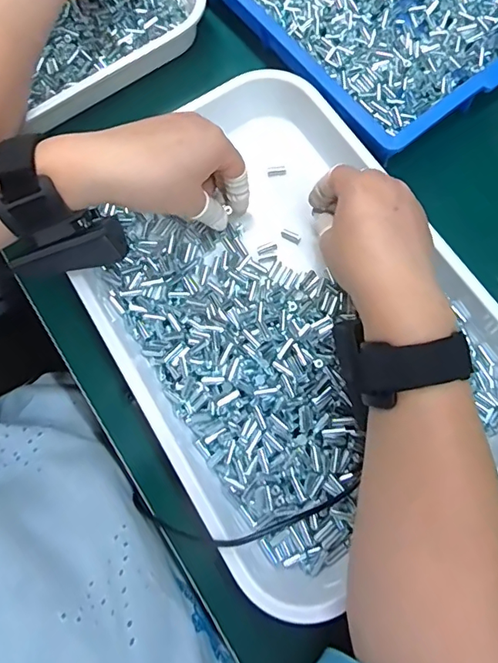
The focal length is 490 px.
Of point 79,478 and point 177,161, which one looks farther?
point 79,478

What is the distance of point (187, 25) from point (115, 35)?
0.262 ft

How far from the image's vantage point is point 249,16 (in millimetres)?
405

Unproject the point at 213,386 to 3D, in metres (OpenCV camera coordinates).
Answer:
(-0.023, 0.034, 0.347)

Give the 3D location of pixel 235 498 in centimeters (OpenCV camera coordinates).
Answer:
(-0.7, 10.6, 34.8)

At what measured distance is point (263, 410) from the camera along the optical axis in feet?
1.122

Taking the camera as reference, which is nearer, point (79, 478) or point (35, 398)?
point (79, 478)

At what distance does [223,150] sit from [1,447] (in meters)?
0.297

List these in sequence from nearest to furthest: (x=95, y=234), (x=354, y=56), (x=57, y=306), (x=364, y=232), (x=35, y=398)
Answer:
(x=364, y=232)
(x=95, y=234)
(x=57, y=306)
(x=354, y=56)
(x=35, y=398)

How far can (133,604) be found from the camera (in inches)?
11.55

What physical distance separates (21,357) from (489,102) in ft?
2.499

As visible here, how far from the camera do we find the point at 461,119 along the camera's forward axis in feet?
1.325

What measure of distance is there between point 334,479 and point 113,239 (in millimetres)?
214

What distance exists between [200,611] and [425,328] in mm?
252

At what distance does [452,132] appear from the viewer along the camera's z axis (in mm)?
404

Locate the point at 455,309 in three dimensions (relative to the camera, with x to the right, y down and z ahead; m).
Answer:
(0.153, -0.018, 0.352)

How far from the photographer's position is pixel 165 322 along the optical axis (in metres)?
0.366

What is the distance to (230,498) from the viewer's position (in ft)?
1.139

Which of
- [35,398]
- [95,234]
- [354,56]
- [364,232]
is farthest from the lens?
[35,398]

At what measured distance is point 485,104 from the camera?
0.402 meters

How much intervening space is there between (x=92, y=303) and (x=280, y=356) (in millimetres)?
138

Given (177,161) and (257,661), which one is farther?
(257,661)

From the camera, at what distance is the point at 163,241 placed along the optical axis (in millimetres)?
391
